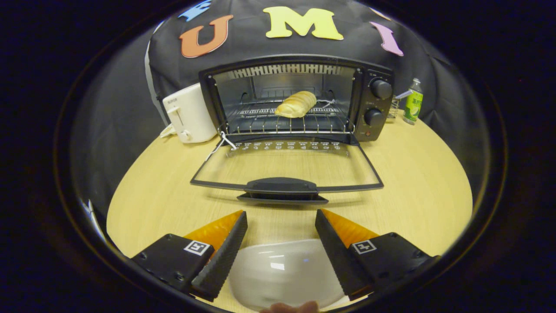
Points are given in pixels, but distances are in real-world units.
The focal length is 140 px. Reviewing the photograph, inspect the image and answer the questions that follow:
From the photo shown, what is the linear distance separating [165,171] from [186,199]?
0.450ft

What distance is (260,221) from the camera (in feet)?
0.518

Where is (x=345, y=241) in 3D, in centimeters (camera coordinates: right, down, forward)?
(4.7, 7.0, 7.6)

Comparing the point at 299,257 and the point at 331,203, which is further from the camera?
the point at 331,203

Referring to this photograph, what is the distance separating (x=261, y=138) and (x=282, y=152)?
0.060m

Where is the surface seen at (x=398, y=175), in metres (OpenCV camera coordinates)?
(0.215, 0.035, 0.186)

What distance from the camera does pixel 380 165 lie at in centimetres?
21.1

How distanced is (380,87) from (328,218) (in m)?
0.229

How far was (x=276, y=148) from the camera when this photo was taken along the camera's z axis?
26.7 centimetres

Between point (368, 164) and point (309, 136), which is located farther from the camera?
point (309, 136)

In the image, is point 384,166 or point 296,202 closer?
point 296,202

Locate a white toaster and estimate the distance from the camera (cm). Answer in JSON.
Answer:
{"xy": [189, 114], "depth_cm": 23.9}

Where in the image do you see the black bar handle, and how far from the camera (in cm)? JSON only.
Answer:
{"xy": [281, 186], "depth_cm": 15.1}

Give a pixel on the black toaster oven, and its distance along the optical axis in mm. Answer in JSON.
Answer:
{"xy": [299, 102], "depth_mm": 220}

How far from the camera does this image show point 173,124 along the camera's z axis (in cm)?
25.6

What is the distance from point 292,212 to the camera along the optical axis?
166 millimetres

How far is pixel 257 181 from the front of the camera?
0.162m

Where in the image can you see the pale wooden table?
(417, 174)

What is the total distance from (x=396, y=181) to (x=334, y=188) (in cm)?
14.4

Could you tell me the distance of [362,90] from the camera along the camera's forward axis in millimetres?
172

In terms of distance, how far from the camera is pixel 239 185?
15.7cm

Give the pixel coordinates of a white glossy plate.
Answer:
(282, 271)
